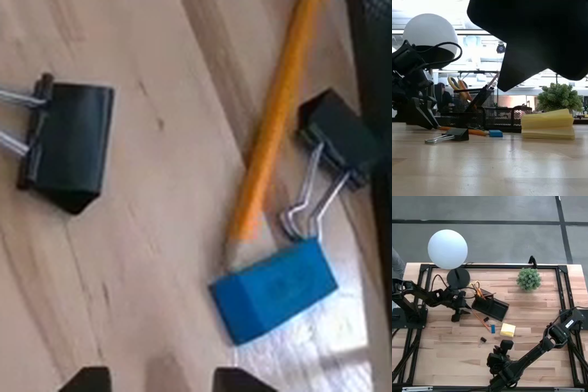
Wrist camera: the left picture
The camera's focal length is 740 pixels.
Operator: i need the depth for the pencil at (281, 96)
Report lengths in cm.
Robot: 26.8
Operator: Tell me if the blue eraser at (272, 290) is beyond 48 cm from the camera.
Robot: no
Operator: What's the camera depth reading for point (217, 270) in cm?
Robot: 22.3
Operator: how far away is point (231, 162) from the camera in this shot
Report lengths in cm.
Robot: 24.5
Operator: Work out how far the blue eraser at (272, 290) is from the pencil at (281, 96). Report lengths in cm.
Robot: 7.7
Operator: depth of point (242, 92)
Report lengths in cm.
Robot: 26.2
Operator: What is the distance between point (217, 270) and point (231, 162), measured point to point in cm?
Robot: 4.0
Operator: How far does the camera sit from point (149, 336) in cm?
Robot: 19.6
